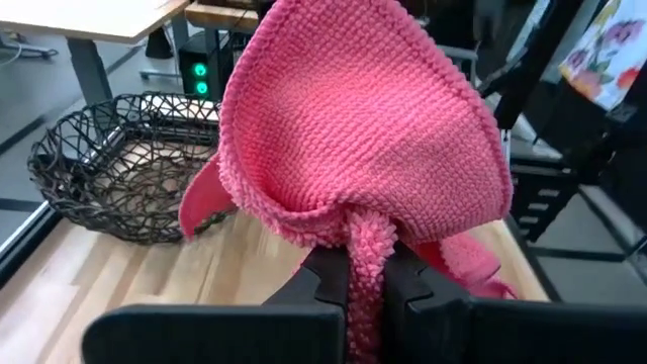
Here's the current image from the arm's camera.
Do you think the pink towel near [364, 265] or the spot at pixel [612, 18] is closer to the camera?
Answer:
pink towel near [364, 265]
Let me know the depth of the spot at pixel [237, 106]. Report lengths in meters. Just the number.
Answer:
0.09
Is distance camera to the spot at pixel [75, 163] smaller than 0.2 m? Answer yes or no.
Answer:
No
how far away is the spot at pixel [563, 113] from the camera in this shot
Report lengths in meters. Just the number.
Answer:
2.49
